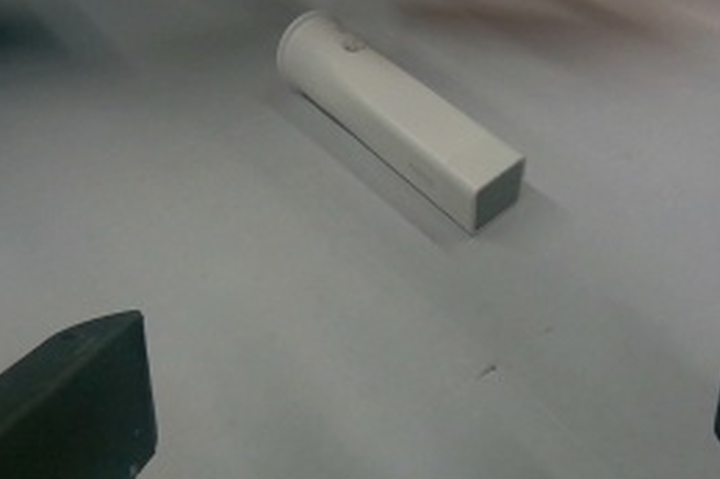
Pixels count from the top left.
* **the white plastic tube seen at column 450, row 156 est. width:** 2.3 cm
